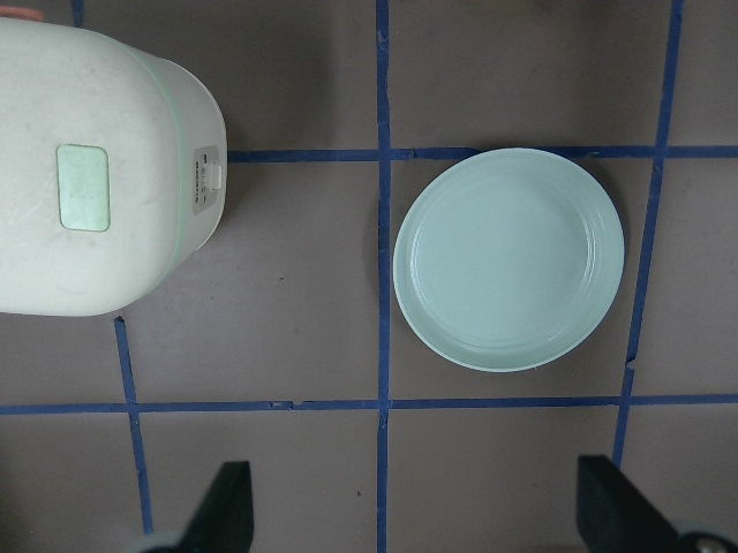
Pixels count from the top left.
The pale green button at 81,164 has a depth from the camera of 27.7 cm.
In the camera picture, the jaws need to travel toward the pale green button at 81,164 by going up.
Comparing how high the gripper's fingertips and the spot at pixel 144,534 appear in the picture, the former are higher.
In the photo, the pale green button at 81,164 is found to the left of the gripper.
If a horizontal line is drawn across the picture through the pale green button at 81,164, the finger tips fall below it.
